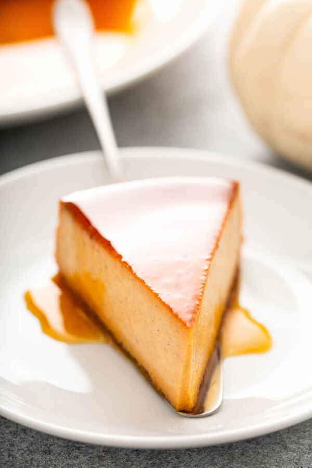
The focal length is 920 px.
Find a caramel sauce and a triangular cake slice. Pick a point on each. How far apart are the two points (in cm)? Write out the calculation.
Caramel sauce: pixel (85, 328), depth ≈ 39.6 cm
Triangular cake slice: pixel (156, 271), depth ≈ 36.5 cm
Offset in the image plane ≈ 4.0 cm
Depth offset = 39.6 − 36.5 = 3.1 cm
Total distance = √(offset in the image plane² + depth offset²) = √(4.0² + 3.1²) = 5.1 cm
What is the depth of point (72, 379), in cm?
36.7
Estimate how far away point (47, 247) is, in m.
0.44
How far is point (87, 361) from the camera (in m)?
0.38
